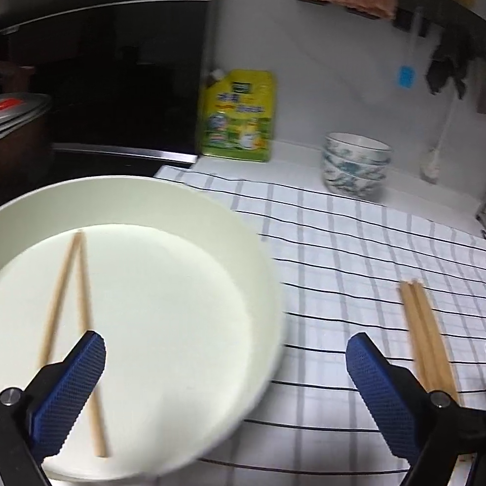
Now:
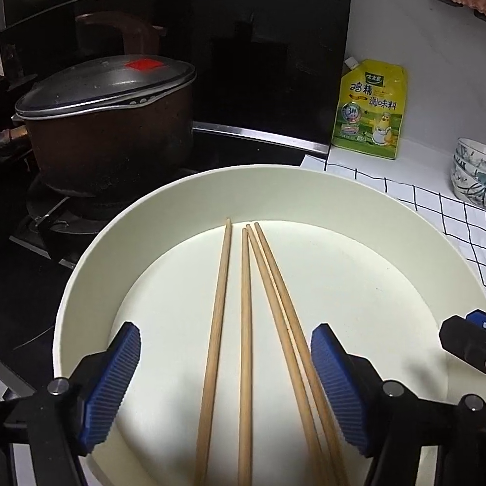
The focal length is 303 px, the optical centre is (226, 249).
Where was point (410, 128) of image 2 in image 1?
[282, 130]
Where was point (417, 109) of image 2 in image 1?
[289, 111]
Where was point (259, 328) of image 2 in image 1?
[71, 309]
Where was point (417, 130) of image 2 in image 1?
[290, 131]
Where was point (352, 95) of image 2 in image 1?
[219, 105]
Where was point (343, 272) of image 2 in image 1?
[156, 263]
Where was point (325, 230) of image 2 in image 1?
[151, 229]
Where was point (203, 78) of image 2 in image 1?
[86, 104]
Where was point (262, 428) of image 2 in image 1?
hidden
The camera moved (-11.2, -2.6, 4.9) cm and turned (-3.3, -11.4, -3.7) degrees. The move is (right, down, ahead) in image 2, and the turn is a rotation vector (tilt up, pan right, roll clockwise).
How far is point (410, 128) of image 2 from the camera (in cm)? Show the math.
Same point in image 1: (282, 130)
Lens distortion: too large to triangulate
Depth by eye ≈ 45.3 cm
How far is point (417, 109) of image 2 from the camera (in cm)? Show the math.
Same point in image 1: (289, 111)
Lens distortion: too large to triangulate
Depth by eye ≈ 42.5 cm
